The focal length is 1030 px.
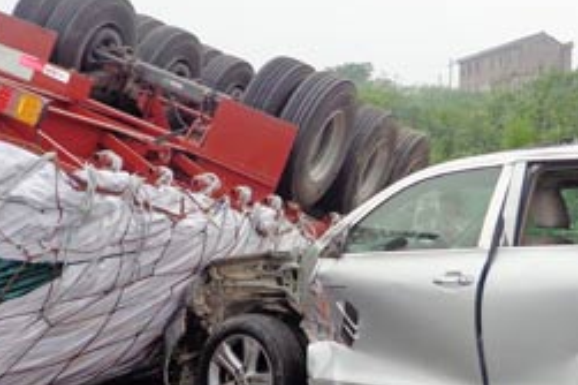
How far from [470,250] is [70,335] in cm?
216

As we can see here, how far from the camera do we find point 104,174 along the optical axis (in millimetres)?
5313

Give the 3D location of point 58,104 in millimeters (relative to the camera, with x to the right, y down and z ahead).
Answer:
(-1286, -483, 5864)

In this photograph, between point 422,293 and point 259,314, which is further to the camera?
point 259,314

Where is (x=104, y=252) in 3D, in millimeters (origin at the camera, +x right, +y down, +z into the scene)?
(-950, 312, 5329)

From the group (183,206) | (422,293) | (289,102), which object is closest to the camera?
(422,293)

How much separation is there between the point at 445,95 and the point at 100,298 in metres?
21.3

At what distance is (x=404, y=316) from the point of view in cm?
502

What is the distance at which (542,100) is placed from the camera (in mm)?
15874

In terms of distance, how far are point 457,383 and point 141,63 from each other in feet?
11.9

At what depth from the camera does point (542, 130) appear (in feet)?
49.6

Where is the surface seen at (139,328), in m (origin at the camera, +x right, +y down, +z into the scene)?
(-0.87, 0.79, 5.96)

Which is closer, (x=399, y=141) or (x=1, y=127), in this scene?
(x=1, y=127)

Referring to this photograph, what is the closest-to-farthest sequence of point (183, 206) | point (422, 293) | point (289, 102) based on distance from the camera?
point (422, 293), point (183, 206), point (289, 102)

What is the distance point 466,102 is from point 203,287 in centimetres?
1515

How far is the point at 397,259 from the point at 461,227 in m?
0.38

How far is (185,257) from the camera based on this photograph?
5.91 meters

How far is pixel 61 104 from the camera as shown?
5.88m

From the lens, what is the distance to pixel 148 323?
6006mm

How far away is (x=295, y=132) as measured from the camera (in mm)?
6948

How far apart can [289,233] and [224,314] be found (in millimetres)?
928

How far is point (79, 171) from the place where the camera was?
16.9ft

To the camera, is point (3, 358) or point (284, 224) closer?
point (3, 358)
